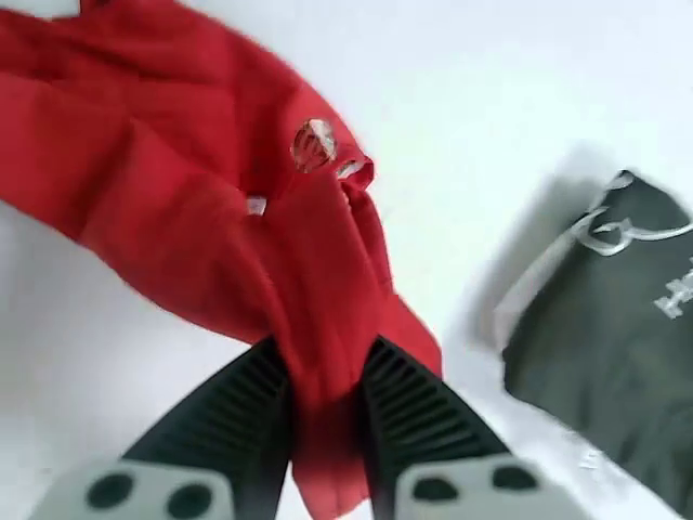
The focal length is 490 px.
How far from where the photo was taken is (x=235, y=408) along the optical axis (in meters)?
0.096

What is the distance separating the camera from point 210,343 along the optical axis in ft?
0.902

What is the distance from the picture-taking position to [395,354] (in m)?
0.117

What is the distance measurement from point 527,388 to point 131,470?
0.233 meters

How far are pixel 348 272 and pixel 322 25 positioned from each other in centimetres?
23.2

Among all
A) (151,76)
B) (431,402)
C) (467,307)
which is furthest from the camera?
(467,307)

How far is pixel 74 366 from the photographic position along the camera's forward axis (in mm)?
261

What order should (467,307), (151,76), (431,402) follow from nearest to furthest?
(431,402) → (151,76) → (467,307)

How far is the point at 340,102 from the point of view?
11.70 inches

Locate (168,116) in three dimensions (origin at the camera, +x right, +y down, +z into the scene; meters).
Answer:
(-0.096, -0.072, 0.247)

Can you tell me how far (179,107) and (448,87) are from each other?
0.165 metres

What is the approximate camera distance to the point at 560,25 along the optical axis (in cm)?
33.0

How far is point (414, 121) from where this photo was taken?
12.05 inches

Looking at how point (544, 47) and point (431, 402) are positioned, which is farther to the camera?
point (544, 47)

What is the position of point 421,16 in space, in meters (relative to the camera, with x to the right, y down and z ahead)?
(0.040, -0.155, 0.311)

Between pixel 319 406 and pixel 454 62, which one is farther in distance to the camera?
pixel 454 62

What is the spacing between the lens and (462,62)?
1.033 ft

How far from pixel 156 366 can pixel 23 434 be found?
73 millimetres

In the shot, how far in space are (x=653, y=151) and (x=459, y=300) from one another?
176mm

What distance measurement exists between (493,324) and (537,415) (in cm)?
6.5

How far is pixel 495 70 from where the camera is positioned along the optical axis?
0.319 m

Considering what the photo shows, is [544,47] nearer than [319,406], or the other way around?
[319,406]

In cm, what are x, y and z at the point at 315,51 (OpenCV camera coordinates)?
(-2.6, -12.6, 29.6)
